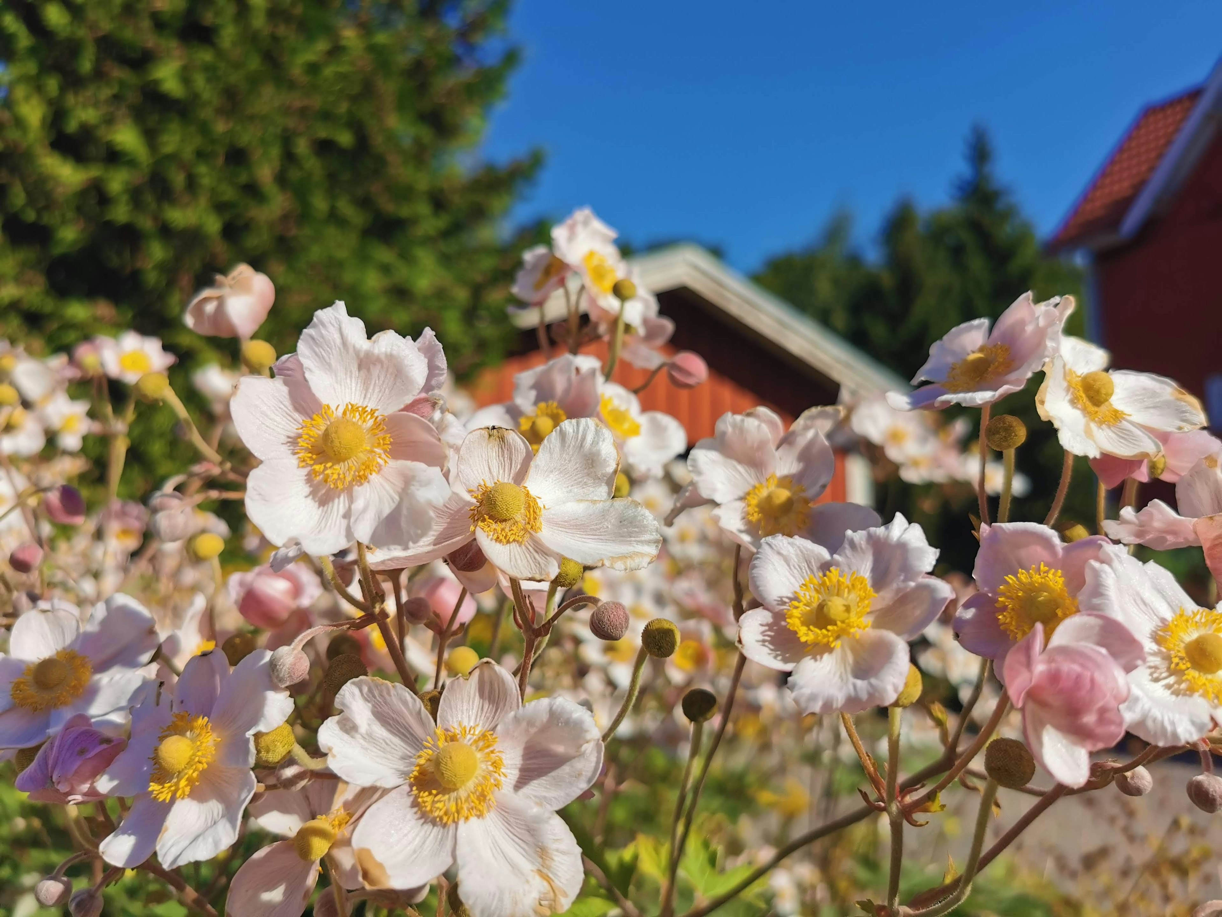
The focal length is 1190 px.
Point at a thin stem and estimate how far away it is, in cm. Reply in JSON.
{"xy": [983, 462], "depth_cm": 31.5}
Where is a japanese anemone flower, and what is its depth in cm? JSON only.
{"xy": [537, 506], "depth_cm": 27.4}
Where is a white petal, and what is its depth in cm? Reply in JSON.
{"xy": [603, 532], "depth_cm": 27.6}
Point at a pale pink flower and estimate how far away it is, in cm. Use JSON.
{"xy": [987, 356], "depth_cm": 32.4}
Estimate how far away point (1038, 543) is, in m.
0.27
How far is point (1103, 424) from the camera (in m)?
0.31
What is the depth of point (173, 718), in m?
0.27
